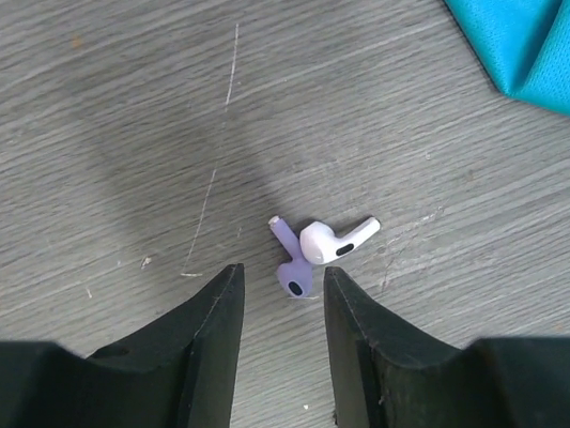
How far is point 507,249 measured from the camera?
180mm

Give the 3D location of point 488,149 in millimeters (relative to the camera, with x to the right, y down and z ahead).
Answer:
(82, -26, 169)

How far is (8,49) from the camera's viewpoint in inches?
5.64

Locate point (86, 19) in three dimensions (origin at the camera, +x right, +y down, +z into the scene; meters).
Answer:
(-0.068, -0.066, 0.144)

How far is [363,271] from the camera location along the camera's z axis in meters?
0.175

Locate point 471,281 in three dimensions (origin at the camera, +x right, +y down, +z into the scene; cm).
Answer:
(8.2, 3.0, 18.2)

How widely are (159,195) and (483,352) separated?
141 millimetres

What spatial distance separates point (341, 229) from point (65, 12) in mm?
125

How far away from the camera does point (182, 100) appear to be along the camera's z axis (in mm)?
153

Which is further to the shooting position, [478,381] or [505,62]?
[505,62]

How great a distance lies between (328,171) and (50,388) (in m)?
0.137

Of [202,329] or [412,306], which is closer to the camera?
[202,329]

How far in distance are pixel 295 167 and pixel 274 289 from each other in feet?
0.166

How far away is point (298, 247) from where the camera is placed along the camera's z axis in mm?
166

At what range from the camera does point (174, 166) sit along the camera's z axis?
158 millimetres

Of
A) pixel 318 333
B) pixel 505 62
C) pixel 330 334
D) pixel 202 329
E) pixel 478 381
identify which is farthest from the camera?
pixel 318 333

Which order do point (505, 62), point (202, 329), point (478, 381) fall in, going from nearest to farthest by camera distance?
point (478, 381)
point (202, 329)
point (505, 62)

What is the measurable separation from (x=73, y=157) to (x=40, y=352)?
0.439ft

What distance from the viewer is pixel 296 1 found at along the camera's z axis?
15.0 cm

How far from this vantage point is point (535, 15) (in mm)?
149

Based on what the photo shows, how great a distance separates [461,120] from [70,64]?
14.6 cm

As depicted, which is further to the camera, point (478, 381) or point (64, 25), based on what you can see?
point (64, 25)

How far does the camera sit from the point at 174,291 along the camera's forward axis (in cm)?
16.8
